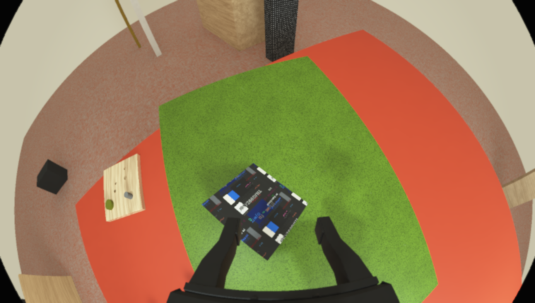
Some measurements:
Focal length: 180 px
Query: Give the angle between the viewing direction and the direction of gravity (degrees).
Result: 24°
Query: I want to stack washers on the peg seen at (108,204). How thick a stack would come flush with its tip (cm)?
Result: 0.8 centimetres
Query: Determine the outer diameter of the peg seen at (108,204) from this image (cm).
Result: 2.2 centimetres
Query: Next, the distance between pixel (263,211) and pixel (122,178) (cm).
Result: 29.9 centimetres
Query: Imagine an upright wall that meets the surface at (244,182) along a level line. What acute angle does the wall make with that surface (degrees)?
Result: 62°
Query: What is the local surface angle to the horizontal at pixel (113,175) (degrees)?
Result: 0°
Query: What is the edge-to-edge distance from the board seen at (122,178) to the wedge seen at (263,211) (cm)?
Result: 14.1 centimetres
